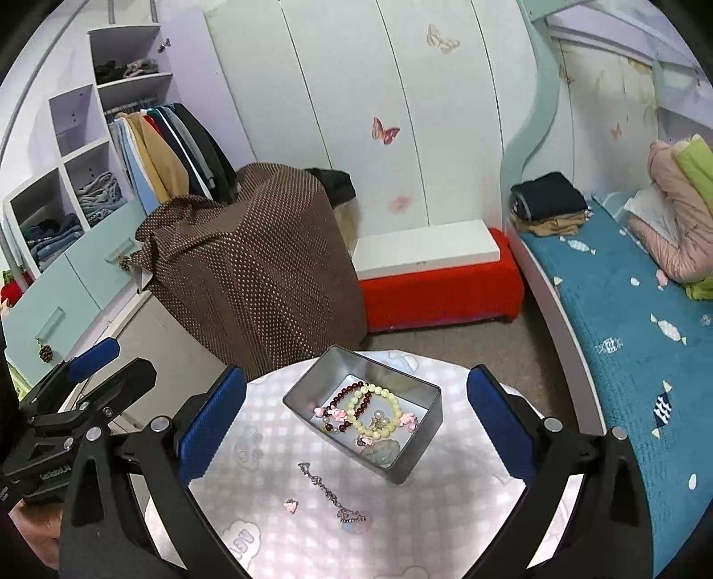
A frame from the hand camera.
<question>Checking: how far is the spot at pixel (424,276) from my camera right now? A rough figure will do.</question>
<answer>107 cm</answer>
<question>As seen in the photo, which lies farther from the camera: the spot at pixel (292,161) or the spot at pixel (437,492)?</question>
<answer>the spot at pixel (292,161)</answer>
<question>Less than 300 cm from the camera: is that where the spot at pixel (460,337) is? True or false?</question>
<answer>true</answer>
